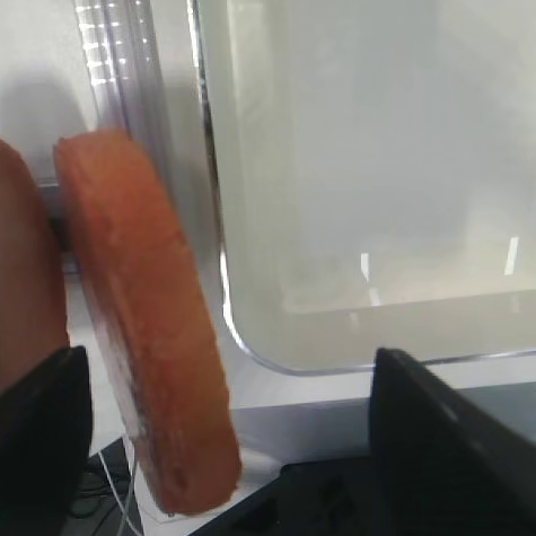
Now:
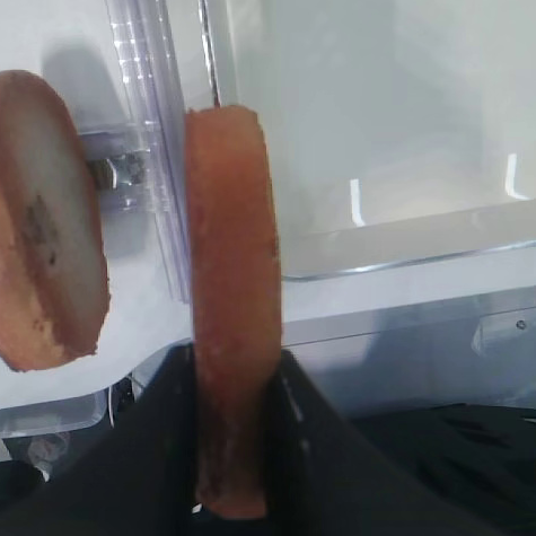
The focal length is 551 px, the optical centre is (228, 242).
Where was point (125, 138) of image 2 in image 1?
hidden
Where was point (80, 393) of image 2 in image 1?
hidden
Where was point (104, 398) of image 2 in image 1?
hidden
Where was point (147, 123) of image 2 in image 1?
hidden
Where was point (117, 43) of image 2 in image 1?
[94, 78]
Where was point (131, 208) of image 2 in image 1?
hidden
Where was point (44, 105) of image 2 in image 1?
out of view
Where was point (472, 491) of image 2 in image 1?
out of view
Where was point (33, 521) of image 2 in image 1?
on the gripper
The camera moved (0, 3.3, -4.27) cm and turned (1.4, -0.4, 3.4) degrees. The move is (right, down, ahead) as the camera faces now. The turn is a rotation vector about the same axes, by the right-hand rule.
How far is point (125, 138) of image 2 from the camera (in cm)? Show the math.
Match in image 1: hidden, so can't triangulate
Estimated depth ≈ 22.6 cm
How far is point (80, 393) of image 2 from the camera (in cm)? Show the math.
Match in image 1: hidden, so can't triangulate
Estimated depth ≈ 27.8 cm
